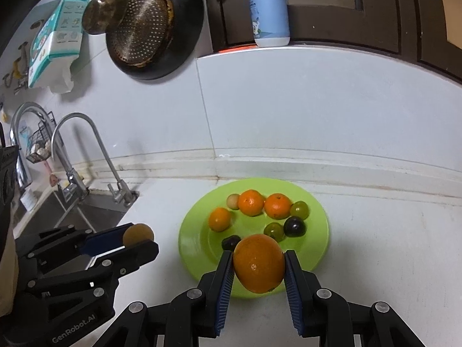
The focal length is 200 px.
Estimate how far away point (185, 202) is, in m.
0.37
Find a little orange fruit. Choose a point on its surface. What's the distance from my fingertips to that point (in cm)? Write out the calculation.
Where the fingertips would meet: at (259, 257), depth ≈ 12.9 cm
Little orange fruit: at (251, 202), depth ≈ 29.6 cm
Forward = object depth - fingertip depth = 29.6 - 12.9 = 16.7 cm
Right of the fingertips ≈ -1.1 cm
Down from the fingertips ≈ -3.6 cm
Total distance = √(forward² + right² + down²) = √(16.7² + (-1.1)² + (-3.6)²) = 17.1 cm
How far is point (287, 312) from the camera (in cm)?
20.3
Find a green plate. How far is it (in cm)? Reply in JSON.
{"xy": [200, 250], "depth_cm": 26.5}
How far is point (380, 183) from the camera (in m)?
0.33
